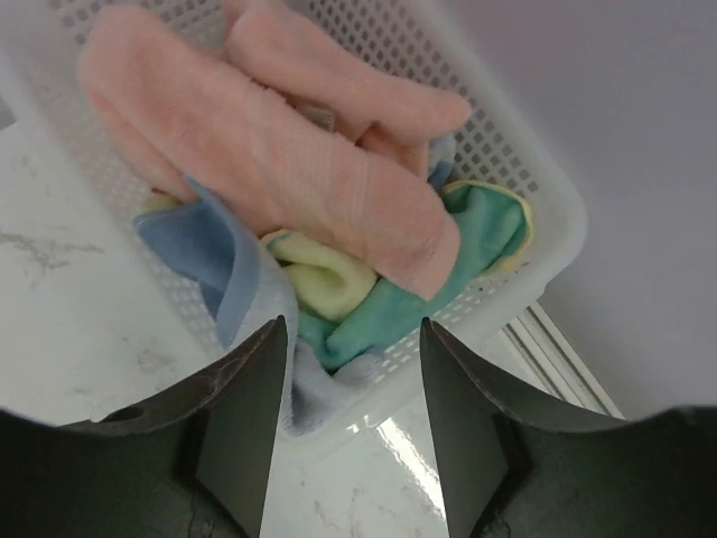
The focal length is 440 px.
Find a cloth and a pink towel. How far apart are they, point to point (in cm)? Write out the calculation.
Cloth: at (332, 280), depth ≈ 27.5 cm
Pink towel: at (177, 109), depth ≈ 24.8 cm
Gap across the image ≈ 13.1 cm
Depth gap = 27.5 − 24.8 = 2.7 cm
Distance = √(gap across the image² + depth gap²) = √(13.1² + 2.7²) = 13.4 cm
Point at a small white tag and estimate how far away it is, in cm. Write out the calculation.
Location: (322, 118)
Opposite edges: (299, 105), (334, 123)
Apparent span = √((334 − 299)² + (123 − 105)²) = 39 px
Real span ≈ 2.4 cm
Distance from the camera = focal length × real span ÷ apparent span = 440 × 2.4 ÷ 39 = 27.1 cm
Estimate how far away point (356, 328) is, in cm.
27.5
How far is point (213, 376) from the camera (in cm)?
9.6
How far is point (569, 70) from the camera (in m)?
0.243
